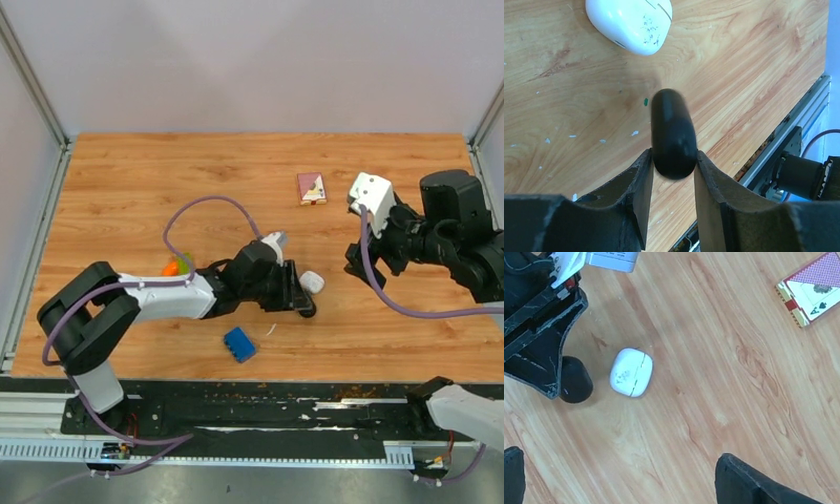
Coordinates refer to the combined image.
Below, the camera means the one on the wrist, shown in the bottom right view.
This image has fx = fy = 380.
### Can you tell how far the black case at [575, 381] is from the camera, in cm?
38.9 centimetres

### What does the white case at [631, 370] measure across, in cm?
4.6 centimetres

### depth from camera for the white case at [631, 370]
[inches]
17.1 inches

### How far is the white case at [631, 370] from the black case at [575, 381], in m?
0.074 metres

